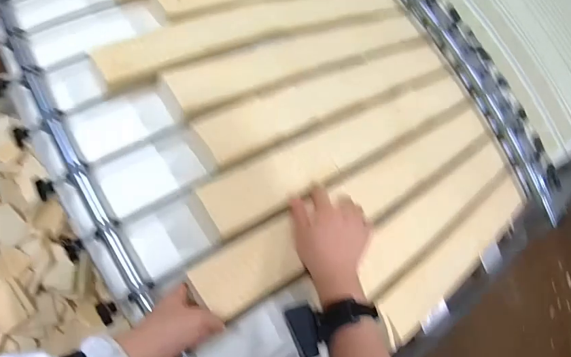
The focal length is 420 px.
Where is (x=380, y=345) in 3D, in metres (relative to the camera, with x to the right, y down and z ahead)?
(0.111, 0.180, 0.432)

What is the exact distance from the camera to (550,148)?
1.175 metres

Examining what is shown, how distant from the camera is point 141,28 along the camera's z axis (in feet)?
2.107

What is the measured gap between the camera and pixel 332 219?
53.4 centimetres

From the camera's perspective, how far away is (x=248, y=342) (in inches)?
21.45

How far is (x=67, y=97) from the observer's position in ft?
1.887

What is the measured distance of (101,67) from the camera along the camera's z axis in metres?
0.583

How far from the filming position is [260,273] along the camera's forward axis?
53.7 centimetres

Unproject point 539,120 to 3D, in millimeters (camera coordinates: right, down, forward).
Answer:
(846, -235, 1209)

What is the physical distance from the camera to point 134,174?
0.571m

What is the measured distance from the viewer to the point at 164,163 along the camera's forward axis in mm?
596

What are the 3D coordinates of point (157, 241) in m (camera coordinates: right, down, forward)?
(-0.174, 0.084, 0.549)
